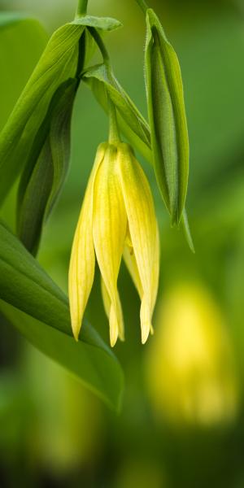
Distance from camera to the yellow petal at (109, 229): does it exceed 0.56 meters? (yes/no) no
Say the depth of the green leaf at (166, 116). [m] 0.230 meters
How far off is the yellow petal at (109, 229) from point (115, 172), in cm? 1.1 centimeters
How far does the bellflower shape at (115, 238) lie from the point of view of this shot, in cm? 23.6 centimeters
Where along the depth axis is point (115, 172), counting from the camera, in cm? 23.9 centimeters
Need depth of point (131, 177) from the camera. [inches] 9.4 inches
